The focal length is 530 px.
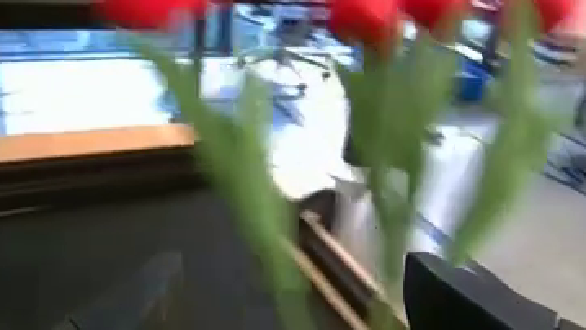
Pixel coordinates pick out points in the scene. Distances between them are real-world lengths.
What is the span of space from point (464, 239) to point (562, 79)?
426.6 centimetres

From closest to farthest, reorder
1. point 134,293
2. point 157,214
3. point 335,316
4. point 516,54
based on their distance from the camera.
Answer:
point 134,293, point 516,54, point 335,316, point 157,214

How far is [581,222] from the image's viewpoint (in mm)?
2486

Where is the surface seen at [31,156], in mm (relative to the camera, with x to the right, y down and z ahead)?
(-300, -10, 587)

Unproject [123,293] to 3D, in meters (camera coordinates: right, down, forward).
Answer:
(-0.027, 0.020, 0.082)

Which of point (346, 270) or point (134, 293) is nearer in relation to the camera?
point (134, 293)

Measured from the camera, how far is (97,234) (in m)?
0.499

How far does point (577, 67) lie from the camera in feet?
12.778

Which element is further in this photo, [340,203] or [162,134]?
[162,134]

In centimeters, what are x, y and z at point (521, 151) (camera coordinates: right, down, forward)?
(8.8, -0.5, 21.1)

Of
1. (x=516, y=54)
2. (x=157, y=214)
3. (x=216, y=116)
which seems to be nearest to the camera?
(x=216, y=116)

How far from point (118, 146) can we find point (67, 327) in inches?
23.71

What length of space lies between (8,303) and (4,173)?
0.193 meters

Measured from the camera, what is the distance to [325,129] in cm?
303.0

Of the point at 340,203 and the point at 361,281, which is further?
the point at 340,203

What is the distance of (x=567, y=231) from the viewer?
2.399 m

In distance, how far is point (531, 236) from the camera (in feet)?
7.563

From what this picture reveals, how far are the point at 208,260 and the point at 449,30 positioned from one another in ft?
1.129

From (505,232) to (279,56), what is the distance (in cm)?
192.3

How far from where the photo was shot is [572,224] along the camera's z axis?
245.5cm

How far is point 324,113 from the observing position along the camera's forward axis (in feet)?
10.691

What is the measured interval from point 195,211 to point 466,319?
1.636 feet

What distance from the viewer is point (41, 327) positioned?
0.385 meters
